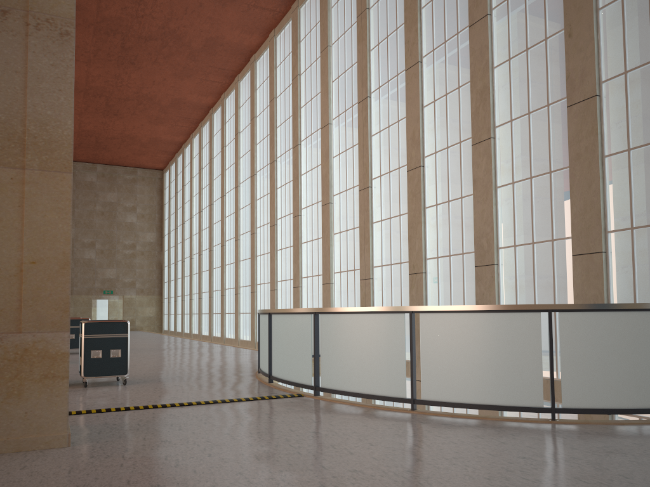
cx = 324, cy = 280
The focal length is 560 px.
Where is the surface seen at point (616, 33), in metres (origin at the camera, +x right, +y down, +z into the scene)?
(6.34, -5.38, 12.23)

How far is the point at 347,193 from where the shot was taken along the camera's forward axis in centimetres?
2320

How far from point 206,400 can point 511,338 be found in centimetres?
579

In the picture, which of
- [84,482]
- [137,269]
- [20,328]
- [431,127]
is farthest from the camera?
[137,269]

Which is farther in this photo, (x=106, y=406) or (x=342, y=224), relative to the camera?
(x=342, y=224)

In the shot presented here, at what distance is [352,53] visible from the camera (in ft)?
75.4

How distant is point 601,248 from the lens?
12.3 metres

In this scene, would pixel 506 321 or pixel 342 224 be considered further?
pixel 342 224

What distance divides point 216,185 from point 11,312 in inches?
1411

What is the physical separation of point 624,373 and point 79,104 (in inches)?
1688

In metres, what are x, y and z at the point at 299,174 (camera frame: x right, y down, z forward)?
(-1.23, -5.20, 27.47)

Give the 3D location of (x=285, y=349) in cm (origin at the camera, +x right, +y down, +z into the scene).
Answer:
(-87, 151, 1235)

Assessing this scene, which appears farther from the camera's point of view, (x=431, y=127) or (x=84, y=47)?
(x=84, y=47)

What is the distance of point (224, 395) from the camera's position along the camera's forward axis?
11.5m

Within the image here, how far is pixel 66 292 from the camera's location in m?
7.23

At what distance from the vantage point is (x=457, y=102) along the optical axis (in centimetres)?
1699

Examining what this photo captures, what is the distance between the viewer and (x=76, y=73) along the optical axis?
36.4 metres

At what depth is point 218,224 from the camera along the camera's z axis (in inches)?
1613

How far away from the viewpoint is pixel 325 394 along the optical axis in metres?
24.4

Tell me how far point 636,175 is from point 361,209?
37.2 ft

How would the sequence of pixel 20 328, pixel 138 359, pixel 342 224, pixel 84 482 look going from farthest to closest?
pixel 342 224 > pixel 138 359 > pixel 20 328 > pixel 84 482

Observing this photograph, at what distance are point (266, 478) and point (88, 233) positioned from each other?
5734 centimetres

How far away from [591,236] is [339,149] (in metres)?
13.4
